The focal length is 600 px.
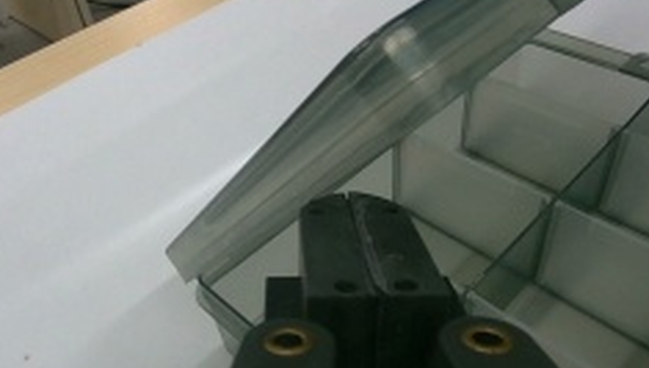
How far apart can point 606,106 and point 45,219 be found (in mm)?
250

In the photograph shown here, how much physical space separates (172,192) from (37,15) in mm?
1730

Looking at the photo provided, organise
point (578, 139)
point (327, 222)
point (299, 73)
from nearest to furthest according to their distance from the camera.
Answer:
point (327, 222) → point (578, 139) → point (299, 73)

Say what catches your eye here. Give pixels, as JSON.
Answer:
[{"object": "lid", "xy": [434, 78]}]

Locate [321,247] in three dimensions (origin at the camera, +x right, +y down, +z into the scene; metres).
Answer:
(-0.001, 0.010, 0.092)

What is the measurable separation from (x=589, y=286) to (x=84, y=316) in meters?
0.18

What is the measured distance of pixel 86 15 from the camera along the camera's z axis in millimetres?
1589

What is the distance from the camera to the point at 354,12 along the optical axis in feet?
1.27

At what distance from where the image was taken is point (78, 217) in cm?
26.0

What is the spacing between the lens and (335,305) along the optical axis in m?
0.08

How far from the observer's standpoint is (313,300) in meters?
0.08

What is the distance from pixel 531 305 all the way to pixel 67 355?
0.540 feet

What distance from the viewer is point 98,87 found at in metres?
0.34

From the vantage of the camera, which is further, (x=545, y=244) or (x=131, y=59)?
(x=131, y=59)

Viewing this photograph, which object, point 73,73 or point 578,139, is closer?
point 578,139

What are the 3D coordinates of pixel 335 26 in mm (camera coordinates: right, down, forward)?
(6, -97, 375)

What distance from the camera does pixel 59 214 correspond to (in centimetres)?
26.2

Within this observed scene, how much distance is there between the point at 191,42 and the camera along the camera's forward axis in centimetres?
37.1
